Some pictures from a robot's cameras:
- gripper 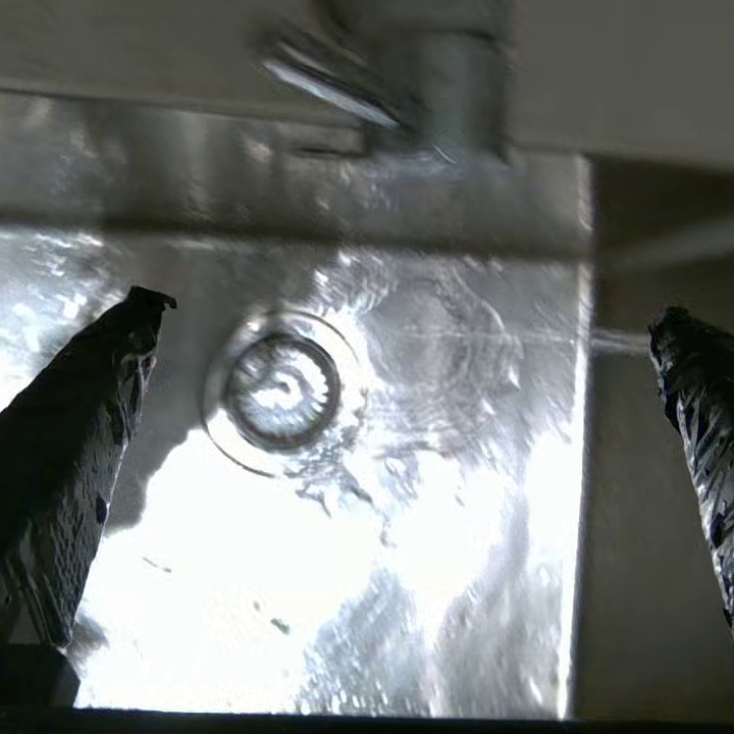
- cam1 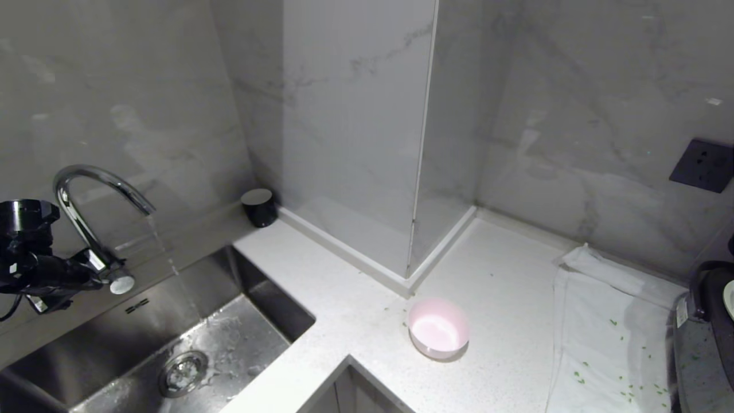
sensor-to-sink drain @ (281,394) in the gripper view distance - 46.8 cm
